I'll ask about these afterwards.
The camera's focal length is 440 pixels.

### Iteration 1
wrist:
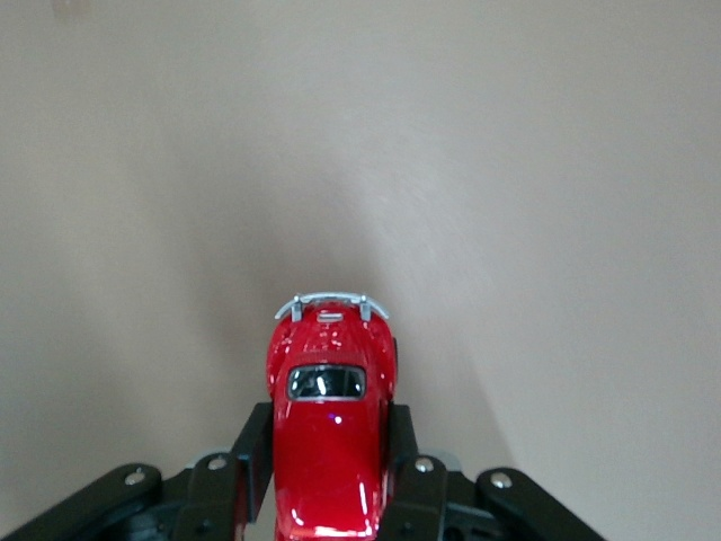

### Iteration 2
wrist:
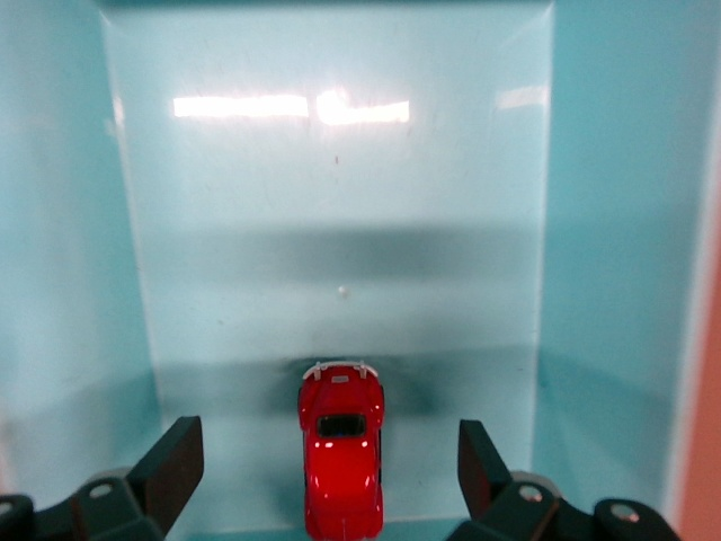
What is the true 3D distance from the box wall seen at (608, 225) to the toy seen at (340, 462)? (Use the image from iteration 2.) Between the box wall seen at (608, 225) and the toy seen at (340, 462), the distance is 15.9cm.
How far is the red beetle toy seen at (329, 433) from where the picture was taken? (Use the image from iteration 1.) Seen from the camera, the red beetle toy seen at (329, 433) lies at a depth of 12.8cm.
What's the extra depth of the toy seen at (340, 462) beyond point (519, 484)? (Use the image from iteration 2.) Taking point (519, 484) as the reference, the toy seen at (340, 462) is farther away by 9.4cm.
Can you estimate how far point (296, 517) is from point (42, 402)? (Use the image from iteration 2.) The real-world distance between point (42, 402) and point (296, 517) is approximately 16.5cm.
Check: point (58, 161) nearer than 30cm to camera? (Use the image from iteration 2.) yes
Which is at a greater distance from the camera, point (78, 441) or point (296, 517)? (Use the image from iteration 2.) In terms of distance to the camera, between point (78, 441) and point (296, 517) the larger belongs to point (296, 517).
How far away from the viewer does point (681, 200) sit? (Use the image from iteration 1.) In camera coordinates, point (681, 200) has a depth of 27.1cm.
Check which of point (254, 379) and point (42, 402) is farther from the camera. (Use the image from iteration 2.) Of point (254, 379) and point (42, 402), the camera is farther from point (254, 379).
